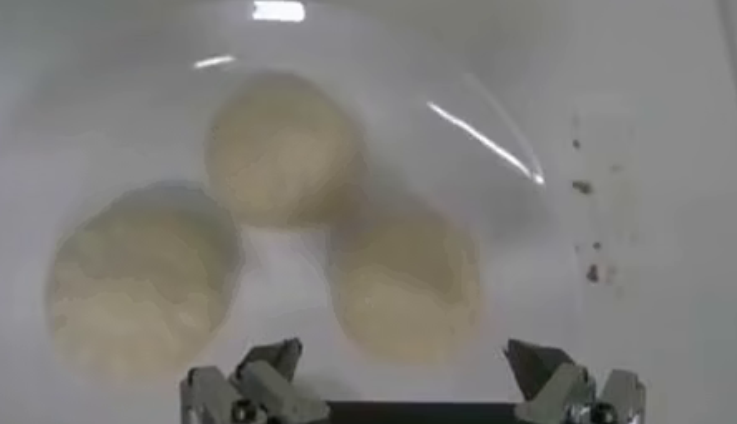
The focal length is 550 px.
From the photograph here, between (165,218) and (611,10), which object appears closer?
(165,218)

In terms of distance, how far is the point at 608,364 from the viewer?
0.315 metres

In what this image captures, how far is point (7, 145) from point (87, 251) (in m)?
0.061

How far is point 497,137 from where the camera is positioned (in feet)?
1.054

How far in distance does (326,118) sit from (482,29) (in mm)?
122

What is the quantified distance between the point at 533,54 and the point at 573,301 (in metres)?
0.158

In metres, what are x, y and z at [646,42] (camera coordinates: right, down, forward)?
(0.190, -0.115, 0.367)

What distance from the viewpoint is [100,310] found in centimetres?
26.4

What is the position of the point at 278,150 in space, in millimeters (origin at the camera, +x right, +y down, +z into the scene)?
(-49, -33, 297)

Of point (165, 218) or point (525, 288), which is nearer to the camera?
point (165, 218)

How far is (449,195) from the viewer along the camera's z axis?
12.29 inches

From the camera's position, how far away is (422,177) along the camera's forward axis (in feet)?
1.022

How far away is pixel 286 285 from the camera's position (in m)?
0.286

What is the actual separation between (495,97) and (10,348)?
28.6 centimetres

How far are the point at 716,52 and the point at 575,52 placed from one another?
0.364 ft

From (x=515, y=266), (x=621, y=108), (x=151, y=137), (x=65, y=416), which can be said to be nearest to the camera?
(x=65, y=416)

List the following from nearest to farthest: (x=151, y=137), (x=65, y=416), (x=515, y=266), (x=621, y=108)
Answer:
(x=65, y=416) → (x=151, y=137) → (x=515, y=266) → (x=621, y=108)

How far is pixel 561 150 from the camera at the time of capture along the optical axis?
13.30 inches

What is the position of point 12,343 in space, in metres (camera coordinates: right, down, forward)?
(-0.164, 0.060, 0.250)

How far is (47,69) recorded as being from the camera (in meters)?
0.290

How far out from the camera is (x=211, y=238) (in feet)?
0.924

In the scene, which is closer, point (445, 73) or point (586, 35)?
point (445, 73)

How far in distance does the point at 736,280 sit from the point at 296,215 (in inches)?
11.14
